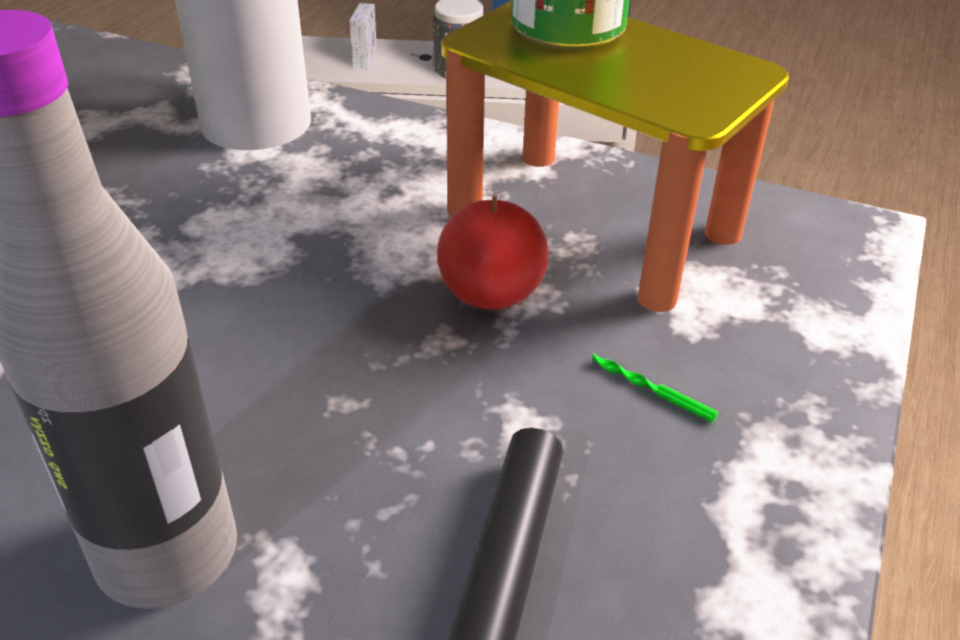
> i need the depth for the bottle seen at (100,349)
Looks like 29.7 centimeters.
> How much distance separates the camera from point (92,254)?
Roughly 28.9 centimeters from the viewpoint.
> I want to know how far point (611,37) is from the camera.
That's 52.5 centimeters.
> Estimate the true distance between point (197,79) and the bottle seen at (100,349).
approx 37.8 centimeters
> Would you say point (681,37) is behind point (197,79), depth-wise, from the camera's view? True or false?
False.
